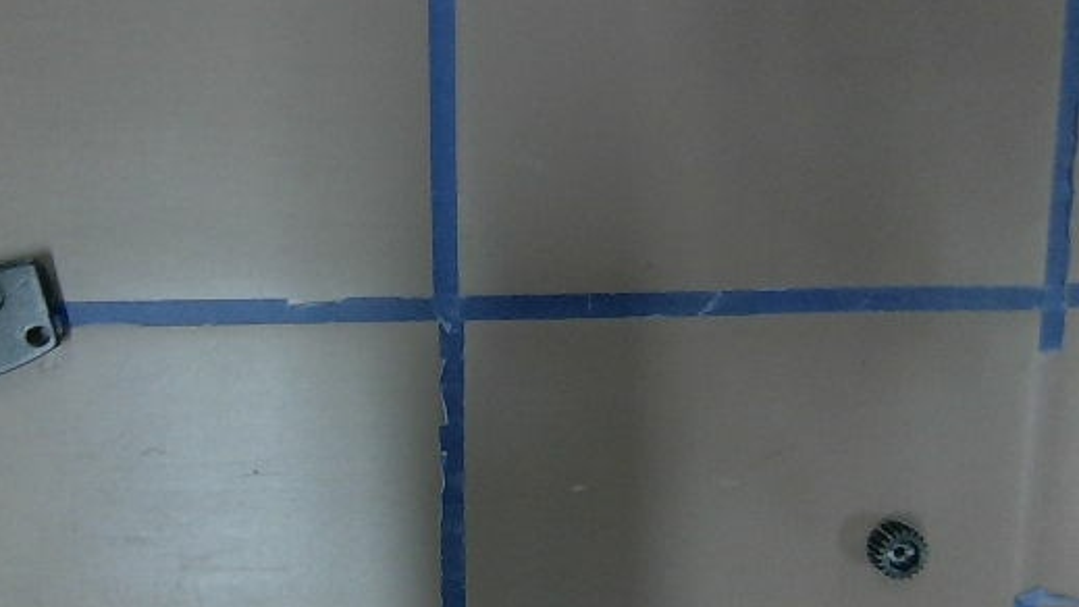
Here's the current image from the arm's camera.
**open gripper how much for the gear? Roughly is fine. Tell me briefly.**
Close to 25 mm.

**Can you tell how far the gear is from the camera? Roughly is fine. Tell me briefly.**
Somewhere near 399 mm.

